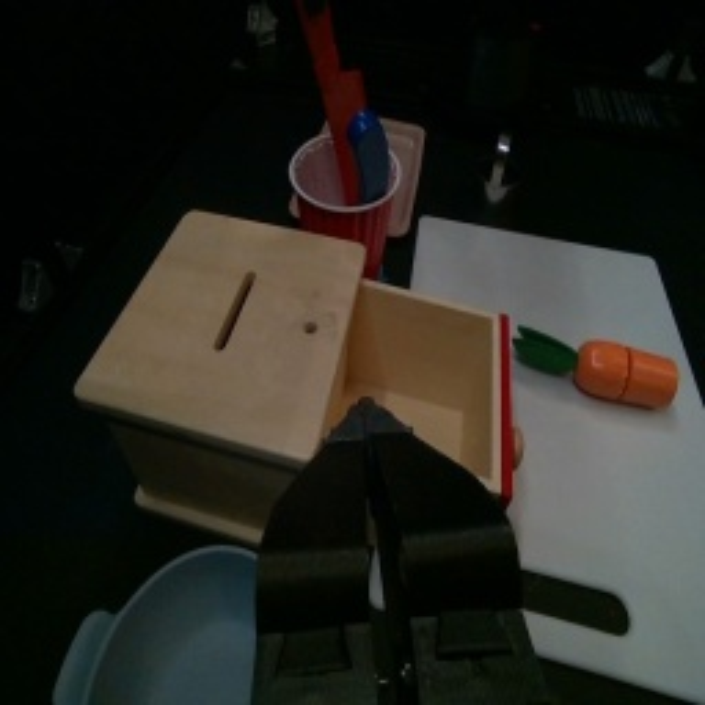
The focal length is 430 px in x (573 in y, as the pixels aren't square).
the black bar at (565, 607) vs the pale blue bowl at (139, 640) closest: The pale blue bowl
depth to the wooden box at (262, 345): 0.268 m
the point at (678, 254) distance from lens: 0.497 m
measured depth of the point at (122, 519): 0.322 m
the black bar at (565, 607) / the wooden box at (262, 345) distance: 0.243 m
